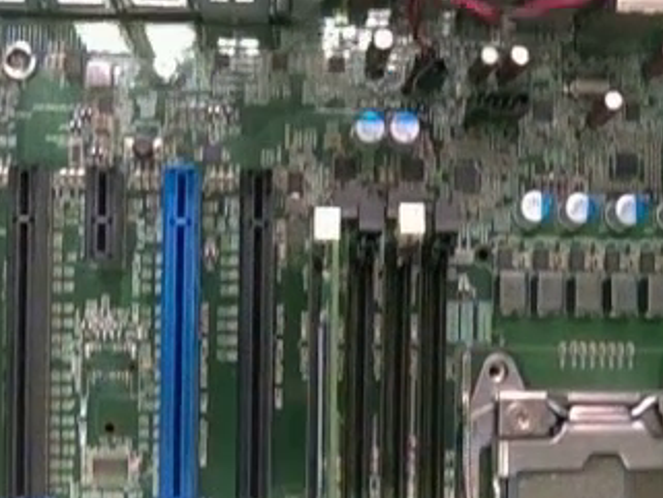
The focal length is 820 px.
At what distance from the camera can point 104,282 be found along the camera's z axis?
22.5 cm

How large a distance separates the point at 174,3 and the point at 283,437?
12.2 cm

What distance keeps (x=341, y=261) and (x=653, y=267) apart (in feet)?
0.293

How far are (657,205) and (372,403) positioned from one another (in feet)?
0.328

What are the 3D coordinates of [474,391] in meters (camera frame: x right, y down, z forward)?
(0.040, 0.040, 0.227)

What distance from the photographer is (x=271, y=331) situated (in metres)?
0.225

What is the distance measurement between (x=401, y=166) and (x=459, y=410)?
7.0 cm

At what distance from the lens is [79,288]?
225 mm

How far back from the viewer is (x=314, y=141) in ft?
0.767

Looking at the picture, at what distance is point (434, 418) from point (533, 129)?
0.087m

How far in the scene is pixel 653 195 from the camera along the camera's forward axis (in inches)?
9.37

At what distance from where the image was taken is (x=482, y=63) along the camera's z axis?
0.749 ft

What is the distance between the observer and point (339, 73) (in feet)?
0.777

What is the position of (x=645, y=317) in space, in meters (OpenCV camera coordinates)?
(0.090, 0.020, 0.233)

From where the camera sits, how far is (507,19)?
0.238 m

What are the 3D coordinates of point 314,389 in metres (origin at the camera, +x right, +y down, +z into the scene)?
(-0.005, 0.039, 0.224)

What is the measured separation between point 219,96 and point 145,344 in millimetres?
72

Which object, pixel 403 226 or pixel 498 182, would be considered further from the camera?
pixel 498 182

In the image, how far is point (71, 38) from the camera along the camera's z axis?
23.3 cm
